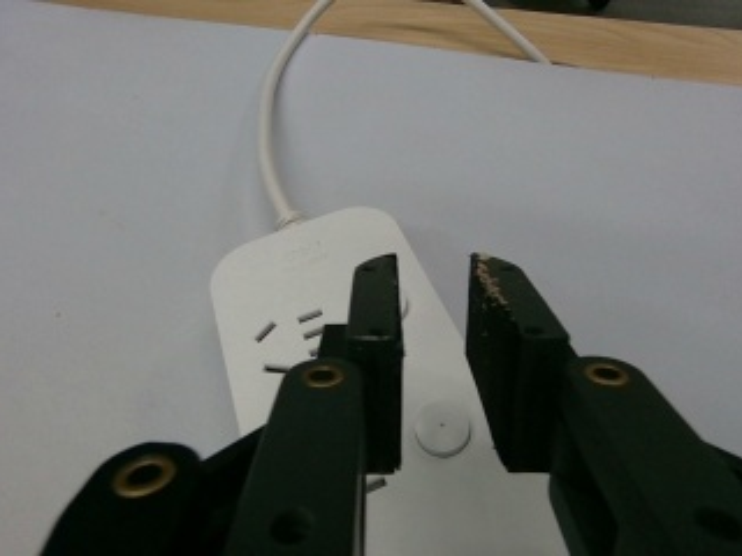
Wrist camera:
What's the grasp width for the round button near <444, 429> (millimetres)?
14 millimeters.
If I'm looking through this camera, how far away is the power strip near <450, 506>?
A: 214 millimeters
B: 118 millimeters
B
